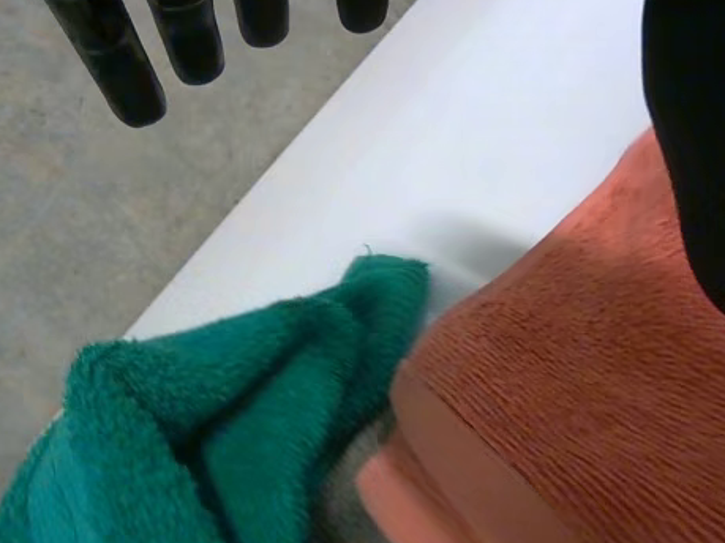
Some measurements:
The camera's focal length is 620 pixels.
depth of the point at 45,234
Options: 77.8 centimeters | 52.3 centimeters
52.3 centimeters
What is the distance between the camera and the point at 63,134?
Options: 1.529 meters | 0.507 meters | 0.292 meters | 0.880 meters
0.507 meters
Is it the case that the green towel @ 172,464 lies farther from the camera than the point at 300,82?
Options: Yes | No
No
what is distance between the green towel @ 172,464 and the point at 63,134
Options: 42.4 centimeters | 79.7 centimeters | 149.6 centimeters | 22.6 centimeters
42.4 centimeters
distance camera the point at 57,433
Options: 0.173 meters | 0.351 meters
0.173 meters
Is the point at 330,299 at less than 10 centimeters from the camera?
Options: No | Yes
No
